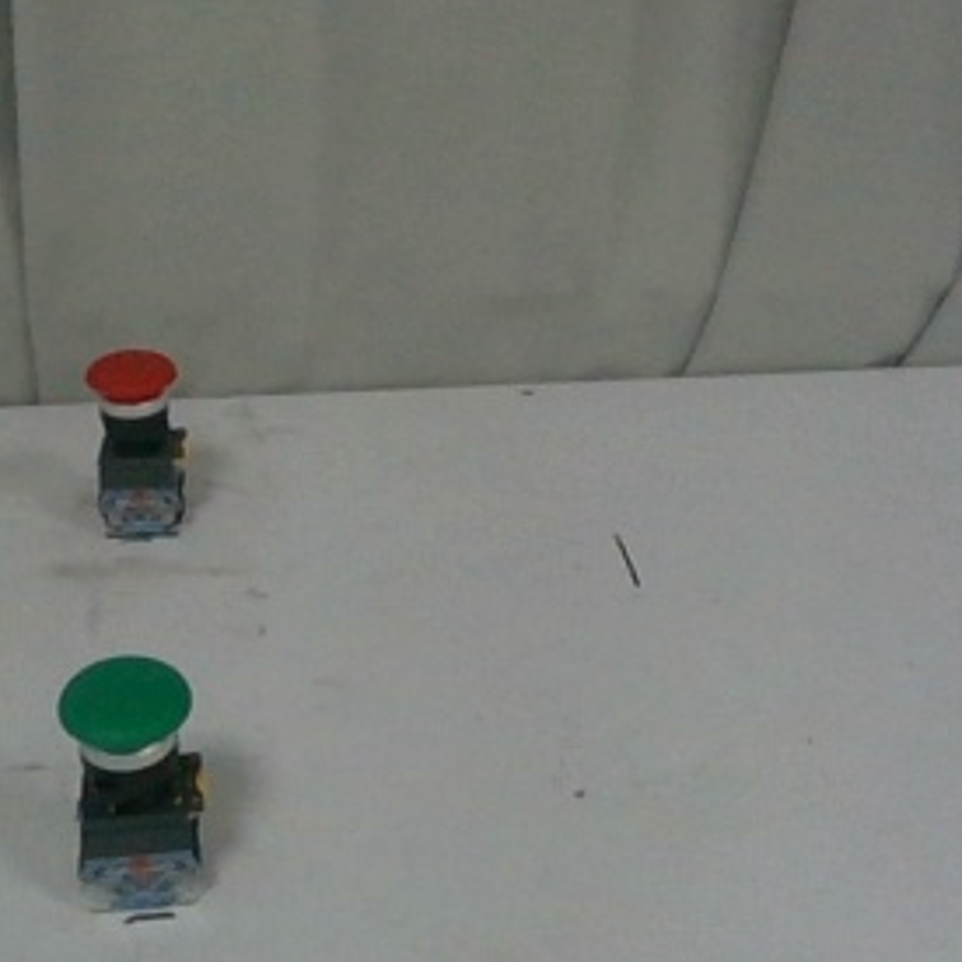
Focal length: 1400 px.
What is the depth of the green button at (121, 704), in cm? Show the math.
True size ≈ 3.7 cm
Edges: (61, 704), (190, 704)
Apparent size = 190 - 61 = 129 px
Depth = focal length · true size / apparent size = 1400 · 3.7 / 129 = 40.2 cm
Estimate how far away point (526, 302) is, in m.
0.69
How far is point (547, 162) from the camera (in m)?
0.64
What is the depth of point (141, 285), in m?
0.67
